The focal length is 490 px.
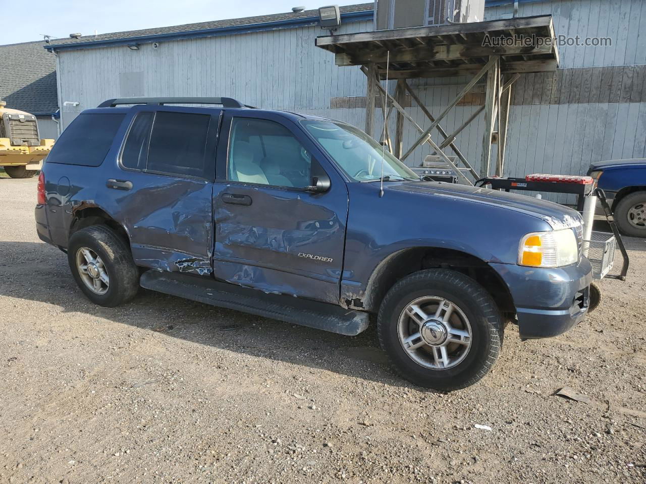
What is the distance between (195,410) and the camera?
300 cm

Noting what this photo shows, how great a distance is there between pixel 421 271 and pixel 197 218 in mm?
1935

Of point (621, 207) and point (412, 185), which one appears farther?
point (621, 207)

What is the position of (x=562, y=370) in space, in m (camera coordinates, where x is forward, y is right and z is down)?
(3.69, 1.79, 0.96)

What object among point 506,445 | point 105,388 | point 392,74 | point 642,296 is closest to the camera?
point 506,445

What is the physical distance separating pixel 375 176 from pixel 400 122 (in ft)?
30.8

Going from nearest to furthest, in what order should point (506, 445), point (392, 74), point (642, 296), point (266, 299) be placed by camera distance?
point (506, 445) → point (266, 299) → point (642, 296) → point (392, 74)

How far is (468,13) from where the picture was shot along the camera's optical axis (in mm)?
9391

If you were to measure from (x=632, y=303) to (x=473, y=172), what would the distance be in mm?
5138

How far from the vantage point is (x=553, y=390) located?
11.1ft

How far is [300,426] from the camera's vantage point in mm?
2879

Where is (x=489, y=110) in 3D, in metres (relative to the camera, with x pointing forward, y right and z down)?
(9.46, 3.20, -2.53)

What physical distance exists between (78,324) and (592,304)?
14.6ft

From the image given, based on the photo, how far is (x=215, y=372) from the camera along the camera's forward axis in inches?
139

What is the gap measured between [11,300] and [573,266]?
16.7 ft

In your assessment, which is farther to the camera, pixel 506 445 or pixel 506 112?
pixel 506 112

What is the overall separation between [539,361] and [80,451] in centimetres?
321

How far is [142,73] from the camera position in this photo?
17.6 m

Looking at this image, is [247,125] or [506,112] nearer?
[247,125]

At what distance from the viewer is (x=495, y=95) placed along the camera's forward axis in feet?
32.0

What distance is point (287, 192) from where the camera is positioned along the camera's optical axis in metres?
3.76

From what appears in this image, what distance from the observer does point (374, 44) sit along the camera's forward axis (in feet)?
31.3

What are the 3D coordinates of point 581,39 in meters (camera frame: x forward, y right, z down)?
(11.48, 6.00, -4.72)
